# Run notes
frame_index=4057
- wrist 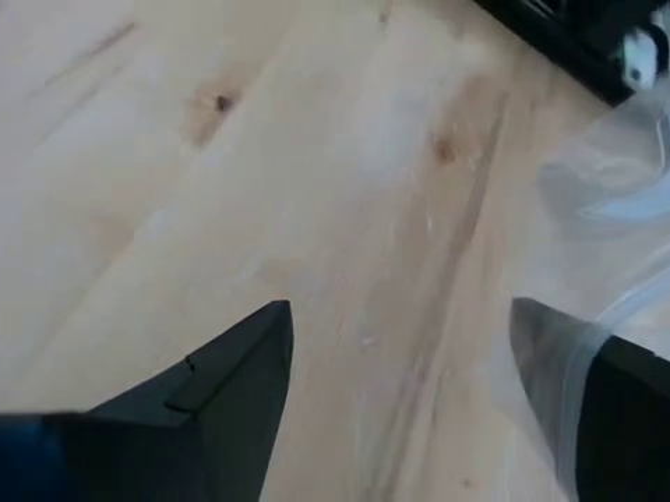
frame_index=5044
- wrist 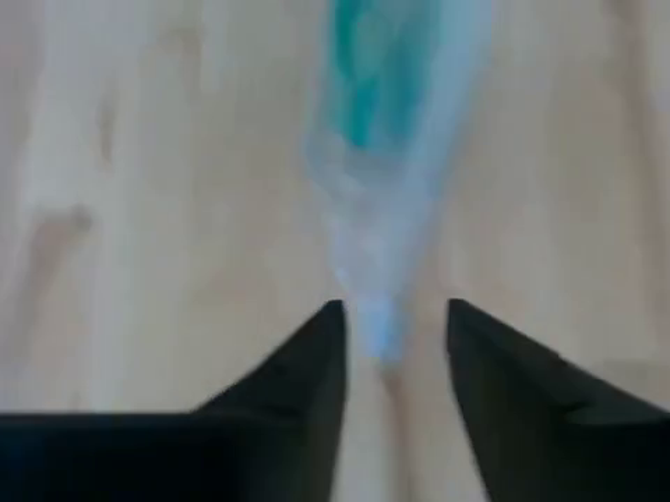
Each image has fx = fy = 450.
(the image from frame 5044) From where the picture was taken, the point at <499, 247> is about 20.8 cm away.
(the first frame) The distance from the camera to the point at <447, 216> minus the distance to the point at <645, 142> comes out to -10.2 cm.
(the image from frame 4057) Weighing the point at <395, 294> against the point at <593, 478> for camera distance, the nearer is the point at <593, 478>.
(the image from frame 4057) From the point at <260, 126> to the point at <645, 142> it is 28.8 cm.
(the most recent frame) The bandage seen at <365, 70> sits 23.5 cm from the camera.
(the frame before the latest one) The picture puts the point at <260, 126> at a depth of 19.1 cm.
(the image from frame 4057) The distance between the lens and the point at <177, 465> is 5.6 cm.
